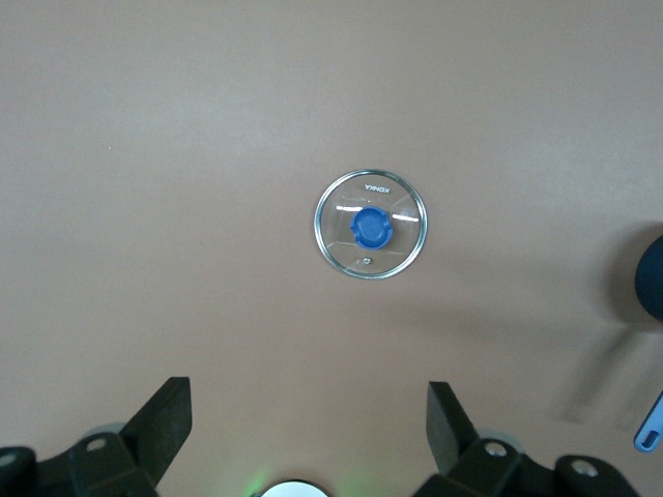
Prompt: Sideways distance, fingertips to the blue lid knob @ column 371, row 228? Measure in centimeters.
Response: right by 6.1 centimeters

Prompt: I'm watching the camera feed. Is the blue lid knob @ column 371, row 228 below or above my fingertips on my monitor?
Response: above

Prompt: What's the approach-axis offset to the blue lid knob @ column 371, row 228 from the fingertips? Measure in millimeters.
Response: 411 millimeters

